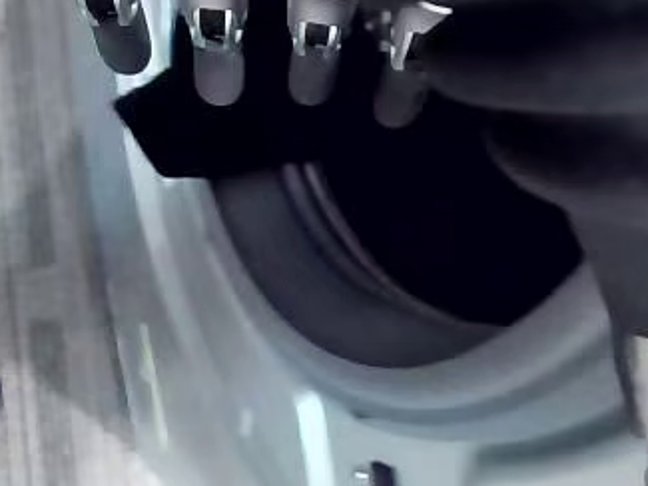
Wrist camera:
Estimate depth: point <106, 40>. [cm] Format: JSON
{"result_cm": 15.1}
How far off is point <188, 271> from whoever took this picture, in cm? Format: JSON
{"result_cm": 38.8}
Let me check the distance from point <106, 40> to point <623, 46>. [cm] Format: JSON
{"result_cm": 13.0}
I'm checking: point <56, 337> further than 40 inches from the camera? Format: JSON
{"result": false}
